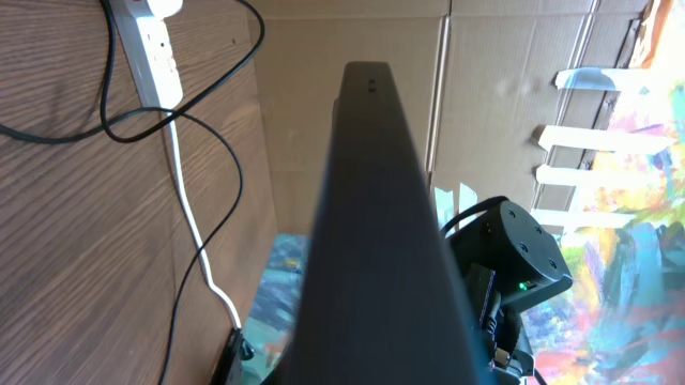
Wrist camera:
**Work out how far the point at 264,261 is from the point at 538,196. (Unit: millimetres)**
approx 788mm

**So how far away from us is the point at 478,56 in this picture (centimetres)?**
Maybe 80.5cm.

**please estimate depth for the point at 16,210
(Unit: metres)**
Roughly 0.260m from the viewpoint.

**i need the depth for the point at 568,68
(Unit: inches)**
31.8in or so.

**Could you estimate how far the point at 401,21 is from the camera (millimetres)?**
778mm.

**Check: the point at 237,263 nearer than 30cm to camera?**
nope

